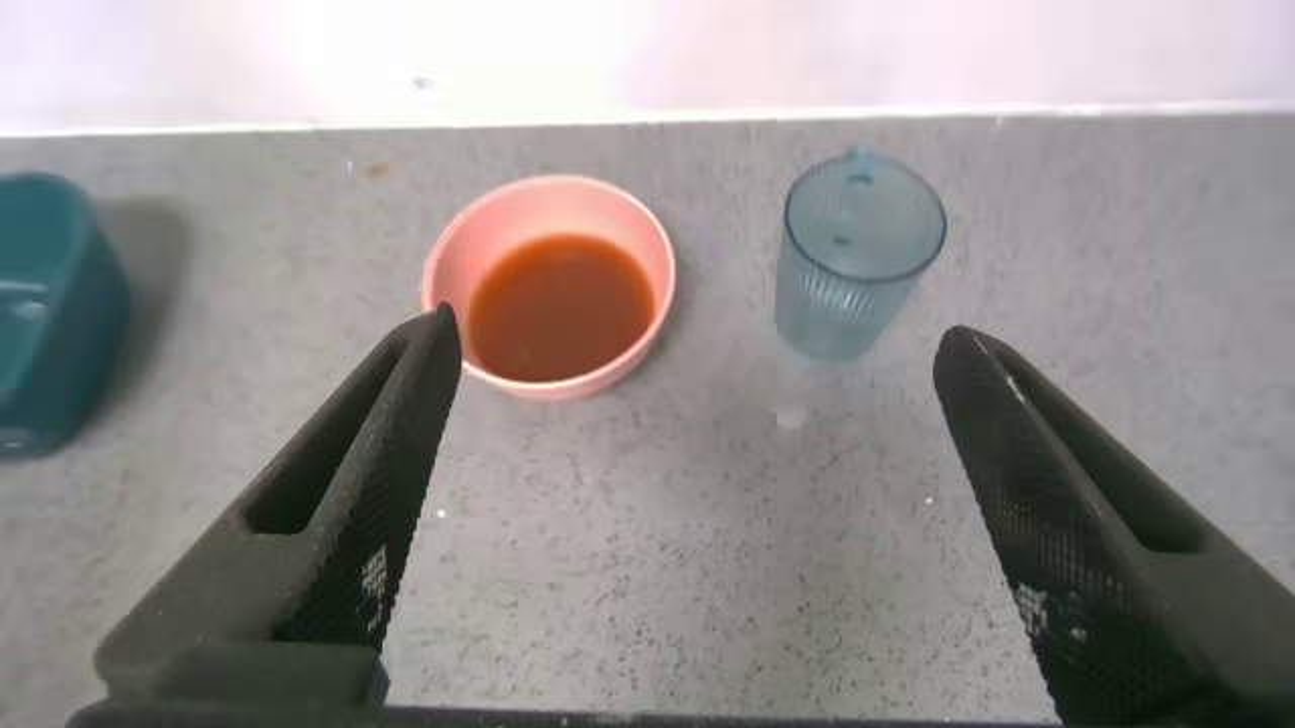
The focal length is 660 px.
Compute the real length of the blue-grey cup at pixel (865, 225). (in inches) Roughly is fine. Approx. 5 inches
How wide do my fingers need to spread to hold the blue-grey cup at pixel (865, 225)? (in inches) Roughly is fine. Approx. 3 inches
